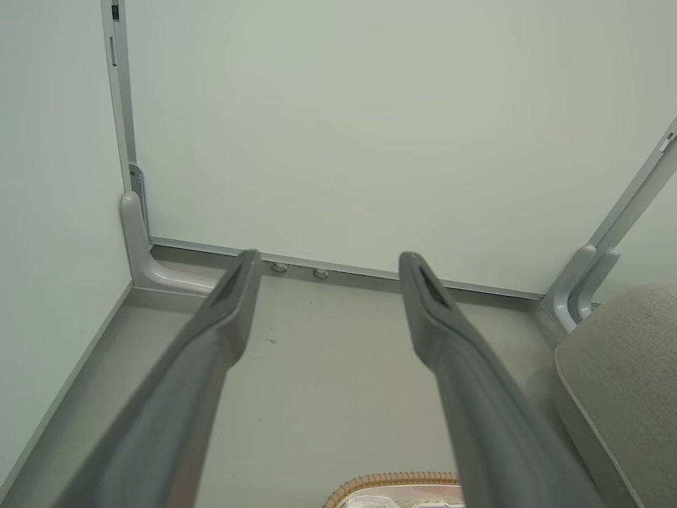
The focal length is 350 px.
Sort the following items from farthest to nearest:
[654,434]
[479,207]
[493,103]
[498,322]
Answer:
[498,322], [479,207], [493,103], [654,434]

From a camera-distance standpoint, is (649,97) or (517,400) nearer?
(517,400)

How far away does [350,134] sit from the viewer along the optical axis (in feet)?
1.972

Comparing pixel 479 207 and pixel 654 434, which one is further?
pixel 479 207

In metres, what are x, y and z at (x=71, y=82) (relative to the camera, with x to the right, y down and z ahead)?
(-0.287, -0.185, 0.338)

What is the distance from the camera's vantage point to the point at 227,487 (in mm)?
462

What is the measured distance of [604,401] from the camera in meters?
0.526

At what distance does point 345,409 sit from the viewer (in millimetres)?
594

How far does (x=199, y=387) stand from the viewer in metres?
0.067

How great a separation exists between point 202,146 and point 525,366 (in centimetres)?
80.4

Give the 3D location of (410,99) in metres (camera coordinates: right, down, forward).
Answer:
(0.122, -0.260, 0.574)

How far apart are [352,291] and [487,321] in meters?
0.340

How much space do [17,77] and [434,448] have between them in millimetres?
715

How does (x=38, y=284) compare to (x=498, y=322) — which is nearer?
(x=38, y=284)

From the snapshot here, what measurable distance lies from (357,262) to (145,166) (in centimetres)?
47.0

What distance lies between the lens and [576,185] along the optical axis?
69.4 centimetres

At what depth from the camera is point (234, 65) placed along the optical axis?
0.519 m

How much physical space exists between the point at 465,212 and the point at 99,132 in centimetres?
64.5

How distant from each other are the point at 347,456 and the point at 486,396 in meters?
0.548

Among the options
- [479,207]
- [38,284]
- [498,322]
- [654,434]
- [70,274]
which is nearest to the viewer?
[38,284]

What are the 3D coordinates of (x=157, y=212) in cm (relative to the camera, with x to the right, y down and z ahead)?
(-36.3, -8.3, 66.5)

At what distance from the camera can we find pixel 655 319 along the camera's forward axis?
491 mm

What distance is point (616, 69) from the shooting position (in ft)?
1.859
